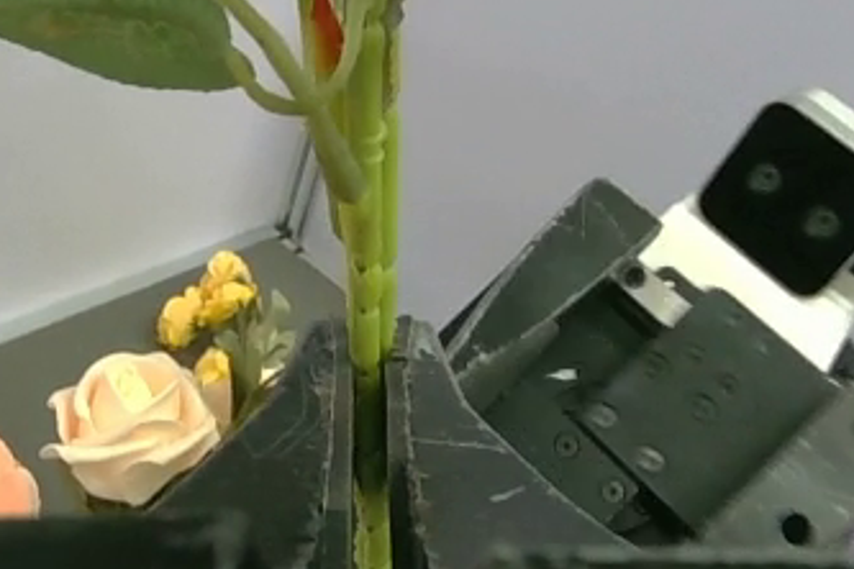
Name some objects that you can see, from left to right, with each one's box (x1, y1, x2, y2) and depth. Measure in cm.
- cream artificial rose: [41, 354, 221, 507], 26.9 cm
- yellow artificial flower: [156, 287, 205, 351], 96.3 cm
- yellow artificial flower: [195, 349, 231, 384], 91.6 cm
- yellow artificial flower: [200, 282, 256, 328], 97.2 cm
- yellow artificial flower: [200, 251, 254, 292], 100.9 cm

